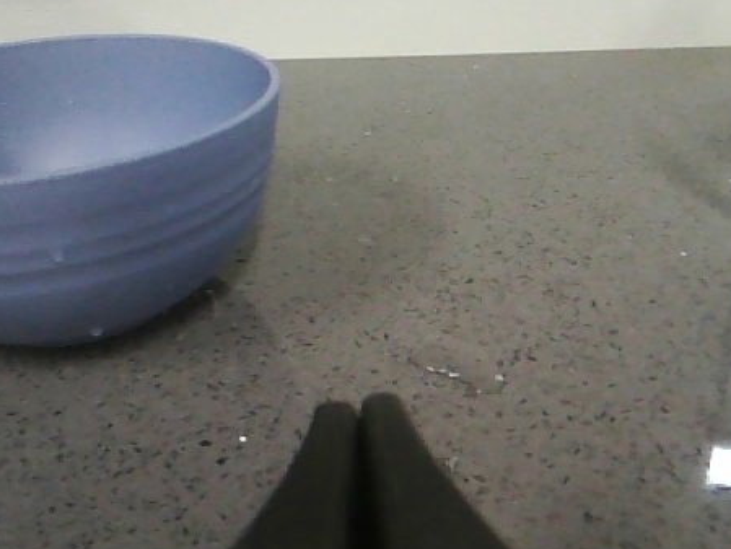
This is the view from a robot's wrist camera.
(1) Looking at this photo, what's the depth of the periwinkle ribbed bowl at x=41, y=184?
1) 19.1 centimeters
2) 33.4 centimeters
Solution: 1) 19.1 centimeters
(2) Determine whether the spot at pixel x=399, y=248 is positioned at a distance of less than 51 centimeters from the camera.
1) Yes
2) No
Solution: 1) Yes
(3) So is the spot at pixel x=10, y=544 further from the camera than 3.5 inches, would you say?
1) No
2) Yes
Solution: 2) Yes
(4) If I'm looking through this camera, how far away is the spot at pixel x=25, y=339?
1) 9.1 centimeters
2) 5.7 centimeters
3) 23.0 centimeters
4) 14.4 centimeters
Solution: 3) 23.0 centimeters
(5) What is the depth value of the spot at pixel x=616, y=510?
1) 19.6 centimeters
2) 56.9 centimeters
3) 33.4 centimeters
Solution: 1) 19.6 centimeters
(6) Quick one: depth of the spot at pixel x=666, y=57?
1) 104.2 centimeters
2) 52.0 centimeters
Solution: 2) 52.0 centimeters
